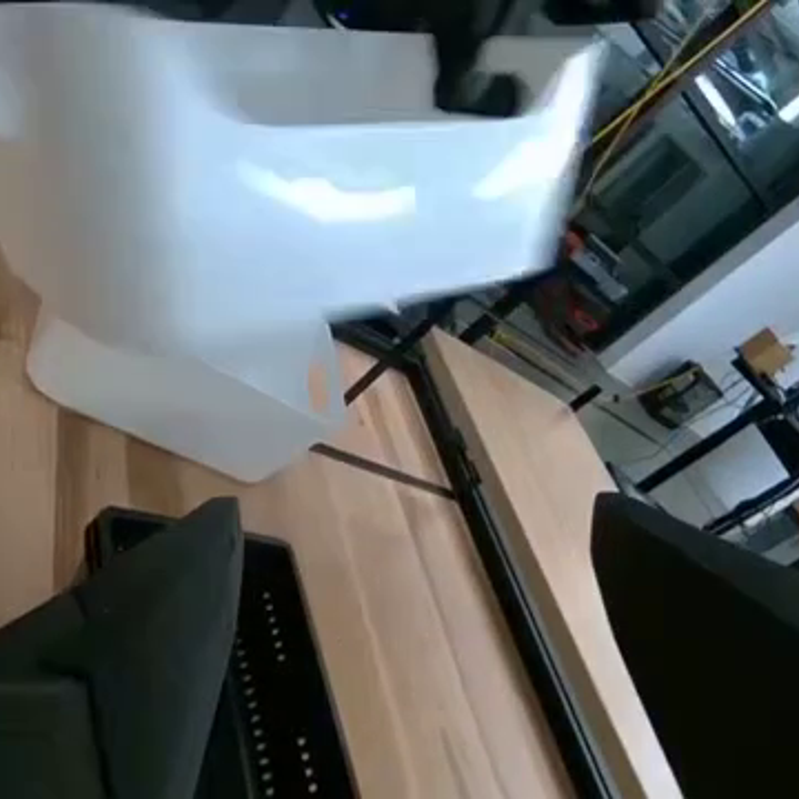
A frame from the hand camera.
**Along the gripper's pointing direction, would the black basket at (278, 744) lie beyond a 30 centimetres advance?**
No.

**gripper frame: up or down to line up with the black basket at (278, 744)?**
Down.

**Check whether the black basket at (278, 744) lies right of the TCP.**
No.

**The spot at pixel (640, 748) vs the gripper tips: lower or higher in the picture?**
Lower.

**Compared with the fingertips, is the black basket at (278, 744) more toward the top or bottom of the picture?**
Bottom.

